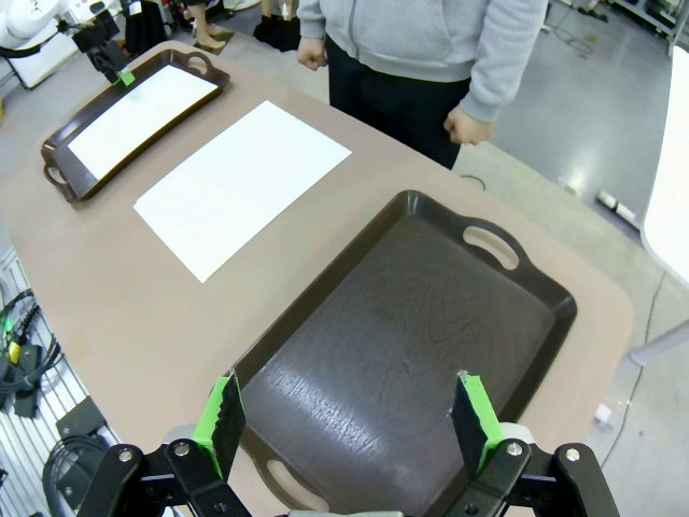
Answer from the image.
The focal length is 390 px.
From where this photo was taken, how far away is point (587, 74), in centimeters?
About 215.9 cm.
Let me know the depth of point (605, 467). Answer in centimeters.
111.9 cm.
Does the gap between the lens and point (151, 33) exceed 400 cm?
No.
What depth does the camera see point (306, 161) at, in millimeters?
591 mm or so.
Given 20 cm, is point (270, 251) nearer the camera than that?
No.
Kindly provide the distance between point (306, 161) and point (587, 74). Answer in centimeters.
About 266.6 cm apart.
